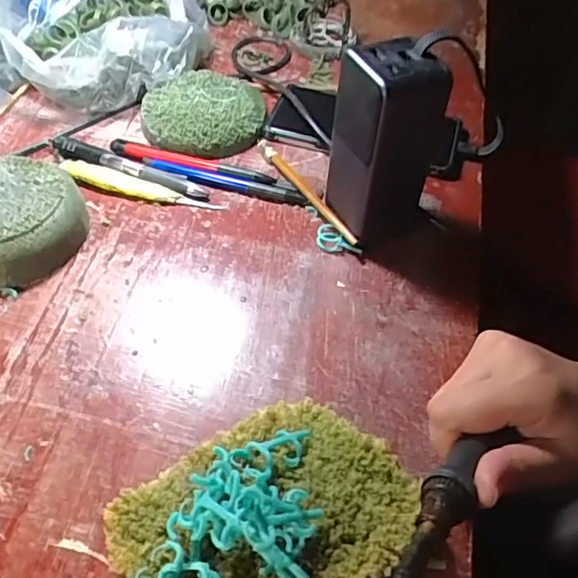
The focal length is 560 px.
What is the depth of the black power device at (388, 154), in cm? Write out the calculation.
Edge pixels: (401, 37), (373, 245)
True size across the view ≈ 14.1 cm
Size in the image = √((401 - 373)² + (245 - 37)²) = 210 px
Distance = focal length × true size / size in the image = 560 × 14.1 / 210 = 37.6 cm
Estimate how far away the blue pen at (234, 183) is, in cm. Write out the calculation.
Edge pixels: (151, 167), (305, 199)
True size across the view ≈ 12.6 cm
Size in the image = √((305 - 151)² + (199 - 167)²) = 157 px
Distance = focal length × true size / size in the image = 560 × 12.6 / 157 = 44.9 cm
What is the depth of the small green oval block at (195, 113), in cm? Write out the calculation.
Edge pixels: (140, 113), (266, 113)
True size across the view ≈ 11.0 cm
Size in the image = 266 - 140 = 126 px
Distance = focal length × true size / size in the image = 560 × 11.0 / 126 = 48.9 cm
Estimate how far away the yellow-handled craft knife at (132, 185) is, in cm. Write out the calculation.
Edge pixels: (62, 161), (213, 210)
True size across the view ≈ 12.4 cm
Size in the image = √((213 - 62)² + (210 - 161)²) = 159 px
Distance = focal length × true size / size in the image = 560 × 12.4 / 159 = 43.7 cm
